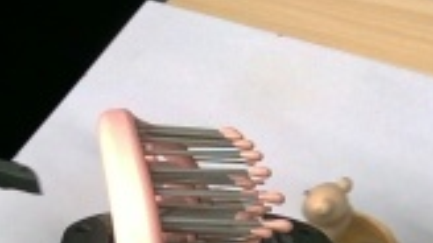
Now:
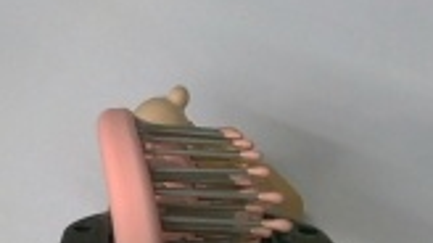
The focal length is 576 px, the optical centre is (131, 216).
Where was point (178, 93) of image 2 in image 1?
[344, 182]
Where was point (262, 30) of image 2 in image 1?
[394, 149]
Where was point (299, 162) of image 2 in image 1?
out of view
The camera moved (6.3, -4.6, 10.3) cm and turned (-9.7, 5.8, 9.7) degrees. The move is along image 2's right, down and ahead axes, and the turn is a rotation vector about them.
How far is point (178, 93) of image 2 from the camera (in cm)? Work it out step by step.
Match in image 1: (344, 182)
Lens distortion: small
Corrected for the turn = (344, 182) rotated by (9.7, -5.8, -9.7) degrees = (268, 54)
Disparity in x = 268 - 178 = 90 px
Pixels from centre = 268 - 131 = 137 px
Depth = (focal length × move right - pixels from centre × move ahead) / disparity = (576 × 6.3 - 137 × 10.3) / 90 = (3628.8 - 1411.1) / 90 = 2217.7 / 90 = 24.6 cm
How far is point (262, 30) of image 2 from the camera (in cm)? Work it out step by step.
Match in image 1: (394, 149)
Lens distortion: small
Corrected for the turn = (394, 149) rotated by (9.7, -5.8, -9.7) degrees = (313, 13)
Disparity in x = 313 - 262 = 51 px
Pixels from centre = 313 - 131 = 182 px
Depth = (focal length × move right - pixels from centre × move ahead) / disparity = (576 × 6.3 - 182 × 10.3) / 51 = (3628.8 - 1874.6) / 51 = 1754.2 / 51 = 34.4 cm
